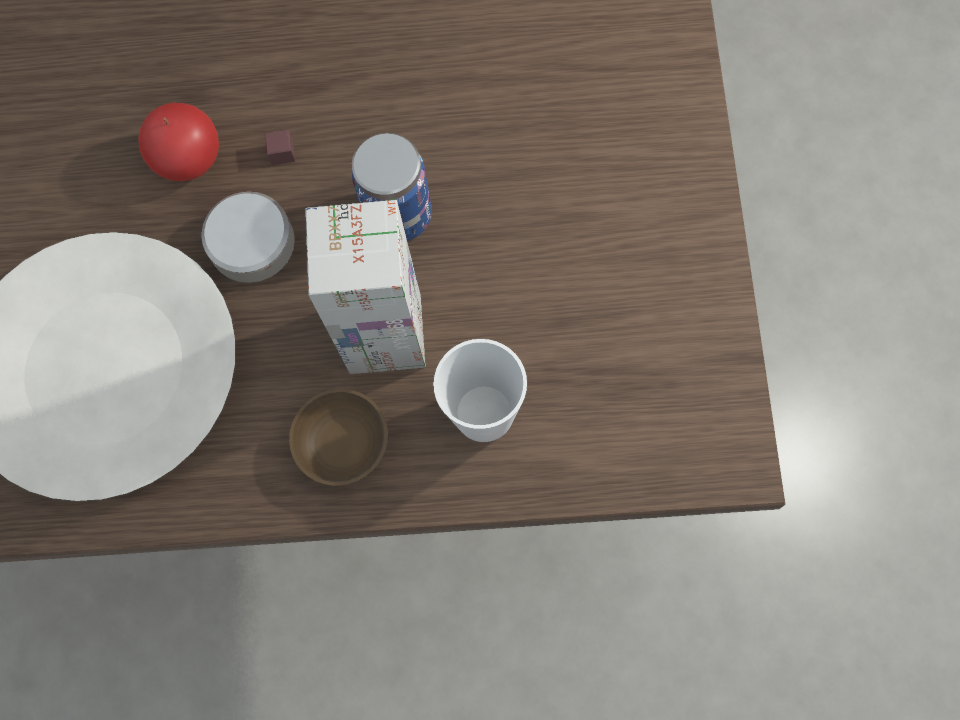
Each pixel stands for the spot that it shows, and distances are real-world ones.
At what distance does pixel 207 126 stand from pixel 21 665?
1189mm

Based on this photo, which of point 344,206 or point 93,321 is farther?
point 93,321

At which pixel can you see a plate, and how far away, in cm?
(108, 365), 104.4 cm

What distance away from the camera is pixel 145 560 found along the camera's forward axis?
1.884m

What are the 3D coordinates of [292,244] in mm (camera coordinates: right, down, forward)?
(-184, -113, 1068)

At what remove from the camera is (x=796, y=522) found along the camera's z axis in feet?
6.110

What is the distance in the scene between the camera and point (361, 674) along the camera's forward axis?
5.951ft

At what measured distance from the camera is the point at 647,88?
3.664 ft

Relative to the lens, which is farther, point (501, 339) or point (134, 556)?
point (134, 556)

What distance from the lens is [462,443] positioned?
39.86 inches

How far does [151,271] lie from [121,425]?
0.503 ft

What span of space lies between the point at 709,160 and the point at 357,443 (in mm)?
448

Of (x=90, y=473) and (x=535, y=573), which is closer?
(x=90, y=473)

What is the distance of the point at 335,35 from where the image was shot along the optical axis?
3.771 ft

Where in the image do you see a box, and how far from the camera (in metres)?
[365,285], 0.834 metres

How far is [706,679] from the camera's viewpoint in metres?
1.791

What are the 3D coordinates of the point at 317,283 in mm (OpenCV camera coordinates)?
(-125, -59, 836)

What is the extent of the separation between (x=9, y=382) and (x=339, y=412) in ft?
1.047

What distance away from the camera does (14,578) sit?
188.3 centimetres
